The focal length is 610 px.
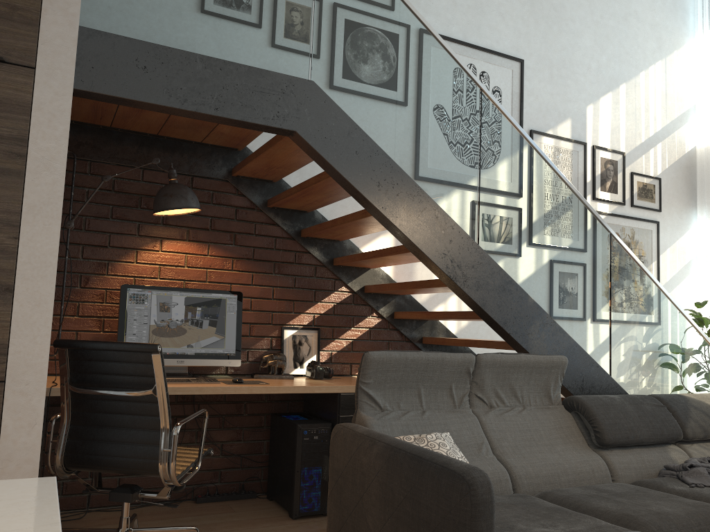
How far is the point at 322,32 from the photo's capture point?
121 inches

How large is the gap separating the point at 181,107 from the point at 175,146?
1218 mm

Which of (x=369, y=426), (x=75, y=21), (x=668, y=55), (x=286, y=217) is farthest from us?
(x=668, y=55)

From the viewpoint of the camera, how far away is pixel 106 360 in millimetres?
2556

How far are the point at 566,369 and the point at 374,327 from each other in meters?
1.37

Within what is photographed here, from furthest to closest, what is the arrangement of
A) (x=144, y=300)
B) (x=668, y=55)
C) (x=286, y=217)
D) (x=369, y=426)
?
1. (x=668, y=55)
2. (x=286, y=217)
3. (x=144, y=300)
4. (x=369, y=426)

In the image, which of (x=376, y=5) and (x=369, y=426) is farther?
(x=376, y=5)

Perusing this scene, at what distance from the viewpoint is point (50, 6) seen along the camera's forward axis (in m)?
2.32

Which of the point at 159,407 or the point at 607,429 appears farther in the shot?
the point at 607,429

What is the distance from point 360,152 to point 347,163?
0.10m

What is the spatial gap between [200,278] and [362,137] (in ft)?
4.81

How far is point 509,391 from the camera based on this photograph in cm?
325

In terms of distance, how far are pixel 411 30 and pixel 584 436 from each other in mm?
2374

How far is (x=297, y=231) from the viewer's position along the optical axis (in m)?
4.17

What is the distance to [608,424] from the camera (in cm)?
324

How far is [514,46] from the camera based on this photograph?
17.1 feet

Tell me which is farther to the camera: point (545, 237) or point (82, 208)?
point (545, 237)

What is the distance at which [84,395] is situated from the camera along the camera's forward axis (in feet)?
8.54

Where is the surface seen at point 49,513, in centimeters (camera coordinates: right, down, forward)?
(-37, 30, 75)

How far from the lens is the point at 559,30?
5.46 meters

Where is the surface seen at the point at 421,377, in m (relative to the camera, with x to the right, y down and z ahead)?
(0.33, 0.55, 3.00)

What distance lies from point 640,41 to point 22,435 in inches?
241

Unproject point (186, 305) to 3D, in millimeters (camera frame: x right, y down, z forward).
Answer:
(-1005, 233, 3658)
